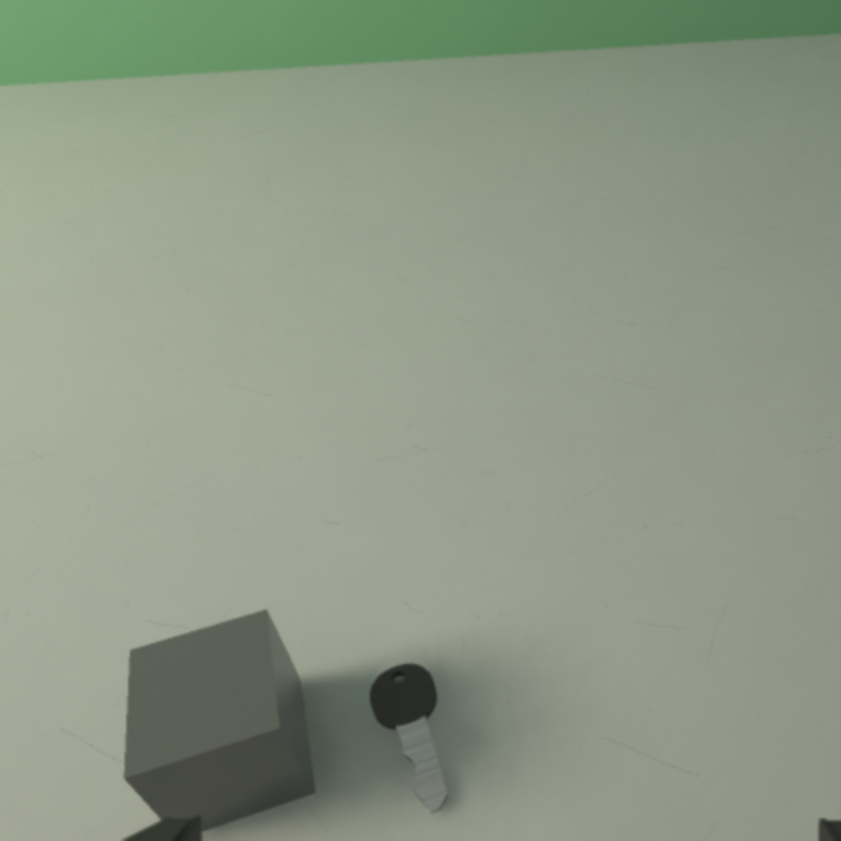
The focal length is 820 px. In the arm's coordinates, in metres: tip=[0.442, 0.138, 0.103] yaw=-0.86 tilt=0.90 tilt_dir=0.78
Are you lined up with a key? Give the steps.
Key: at (410, 724)
Where the gripper would land if lowered straight down: below the picture
Error right in the picture: about -0.039 m
Error up in the picture: about 0.074 m
Picture right, in the arm's axes = (cos(yaw), sin(yaw)) = (cos(-0.86), sin(-0.86)) = (0.652, -0.758)
Picture up, in the arm's axes = (-sin(yaw), cos(yaw)) = (0.758, 0.652)
Move = error right * picture right + error up * picture up = -0.039 * (0.652, -0.758) + 0.074 * (0.758, 0.652) = (0.031, 0.078) m
Target = tip + move = (0.442, 0.138) + (0.031, 0.078) = (0.473, 0.216) m
Length of the move = sqrt(0.031^2 + 0.078^2) = 0.084 m
Lined up (within 0.02 m)? 0.084 >= 0.02, so no
